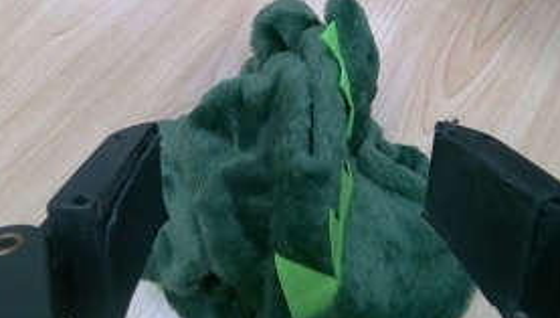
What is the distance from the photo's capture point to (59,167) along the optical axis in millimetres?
240

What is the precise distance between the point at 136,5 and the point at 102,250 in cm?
24.9

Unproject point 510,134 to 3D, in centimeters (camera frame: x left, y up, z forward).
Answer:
(-12.9, 1.4, 25.5)

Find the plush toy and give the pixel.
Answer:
[296,179]

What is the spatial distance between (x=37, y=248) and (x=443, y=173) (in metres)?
0.080

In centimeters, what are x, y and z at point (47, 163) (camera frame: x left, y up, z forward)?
(13.2, -0.2, 24.0)

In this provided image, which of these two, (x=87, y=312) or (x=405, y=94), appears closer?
(x=87, y=312)

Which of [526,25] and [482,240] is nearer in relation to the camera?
[482,240]

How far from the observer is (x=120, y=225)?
7.4cm

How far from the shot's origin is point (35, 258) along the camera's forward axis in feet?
0.197

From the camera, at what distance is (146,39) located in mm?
269

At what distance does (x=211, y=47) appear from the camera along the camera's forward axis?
0.268m

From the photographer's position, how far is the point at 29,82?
0.257 m

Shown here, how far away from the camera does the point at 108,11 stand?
0.904ft

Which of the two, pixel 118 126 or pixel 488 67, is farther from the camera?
pixel 488 67

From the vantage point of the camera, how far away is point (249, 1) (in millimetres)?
281
